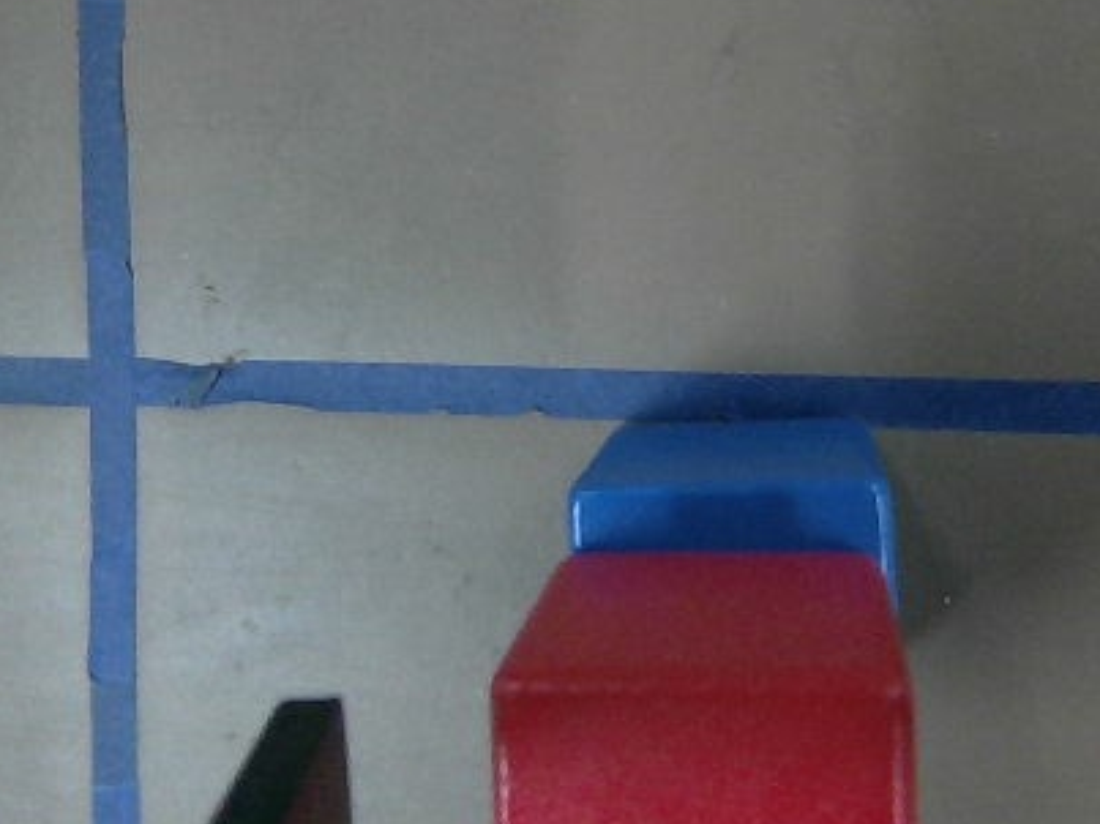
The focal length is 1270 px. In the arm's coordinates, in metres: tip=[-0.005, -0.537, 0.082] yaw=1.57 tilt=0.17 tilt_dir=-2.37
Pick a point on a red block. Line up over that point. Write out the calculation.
Red block: at (708, 727)
Spot straight below the gripper: (724, 718)
Offset right in the image ≈ -0.001 m
Offset up in the image ≈ 0.002 m
Image right, in the arm's axes = (cos(yaw), sin(yaw)) = (cos(1.57), sin(1.57)) = (0.001, 1.000)
Image up, in the arm's axes = (-sin(yaw), cos(yaw)) = (-1.000, 0.001)
Move = offset right × image right + offset up × image up = -0.001 × (0.001, 1.000) + 0.002 × (-1.000, 0.001) = (-0.002, -0.001) m
New position = tip + move = (-0.005, -0.537) + (-0.002, -0.001) = (-0.007, -0.538) m
Distance to move = √((-0.002)² + (-0.001)²) = 0.002 m
Already lined up (within 0.02 m)? 0.002 < 0.02, so yes
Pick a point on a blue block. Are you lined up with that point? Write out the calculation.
Blue block: at (743, 487)
Spot straight below the gripper: (724, 718)
Offset right in the image ≈ 0.002 m
Offset up in the image ≈ 0.023 m
Image right, in the arm's axes = (cos(yaw), sin(yaw)) = (cos(1.57), sin(1.57)) = (0.001, 1.000)
Image up, in the arm's axes = (-sin(yaw), cos(yaw)) = (-1.000, 0.001)
Move = offset right × image right + offset up × image up = 0.002 × (0.001, 1.000) + 0.023 × (-1.000, 0.001) = (-0.023, 0.002) m
New position = tip + move = (-0.005, -0.537) + (-0.023, 0.002) = (-0.028, -0.535) m
Distance to move = √((-0.023)² + 0.002²) = 0.023 m
Lined up (within 0.02 m)? 0.023 ≥ 0.02, so no
